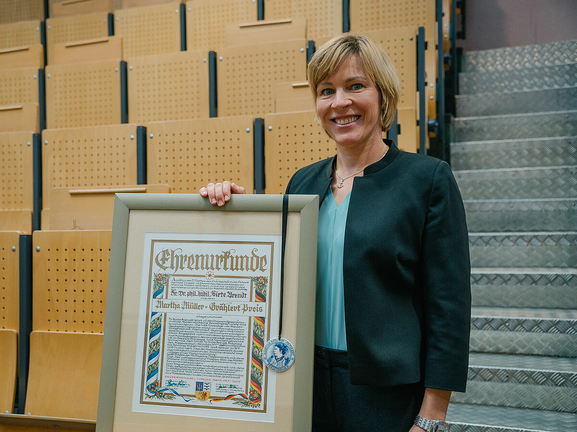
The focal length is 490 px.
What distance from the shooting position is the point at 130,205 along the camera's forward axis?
0.99 m

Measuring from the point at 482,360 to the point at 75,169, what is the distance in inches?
91.4

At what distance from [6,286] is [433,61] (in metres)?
2.67

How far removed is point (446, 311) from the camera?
884 mm

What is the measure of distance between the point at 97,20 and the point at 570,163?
3.77m

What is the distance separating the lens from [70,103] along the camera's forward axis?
11.0 ft

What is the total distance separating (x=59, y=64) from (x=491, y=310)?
3610mm

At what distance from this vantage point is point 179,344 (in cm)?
93

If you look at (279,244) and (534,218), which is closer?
(279,244)

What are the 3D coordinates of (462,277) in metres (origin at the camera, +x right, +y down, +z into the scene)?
(0.32, 0.11, 0.89)

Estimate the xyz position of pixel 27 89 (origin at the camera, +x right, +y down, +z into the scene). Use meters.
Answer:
(-1.87, -0.91, 3.51)

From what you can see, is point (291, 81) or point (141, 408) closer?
point (141, 408)

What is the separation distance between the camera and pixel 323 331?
0.95 metres

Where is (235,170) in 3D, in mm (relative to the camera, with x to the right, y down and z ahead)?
(-275, -237, 2562)

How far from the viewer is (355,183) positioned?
96 cm

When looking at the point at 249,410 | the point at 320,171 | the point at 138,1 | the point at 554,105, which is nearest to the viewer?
the point at 249,410

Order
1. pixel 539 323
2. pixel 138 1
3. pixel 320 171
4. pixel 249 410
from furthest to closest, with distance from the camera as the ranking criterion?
pixel 138 1 > pixel 539 323 > pixel 320 171 > pixel 249 410

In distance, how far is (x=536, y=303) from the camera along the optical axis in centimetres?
233

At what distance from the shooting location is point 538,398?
1914 millimetres

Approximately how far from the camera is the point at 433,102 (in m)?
3.02

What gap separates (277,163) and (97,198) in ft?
3.18

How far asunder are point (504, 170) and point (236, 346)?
8.24 ft

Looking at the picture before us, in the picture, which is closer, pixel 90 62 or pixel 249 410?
pixel 249 410
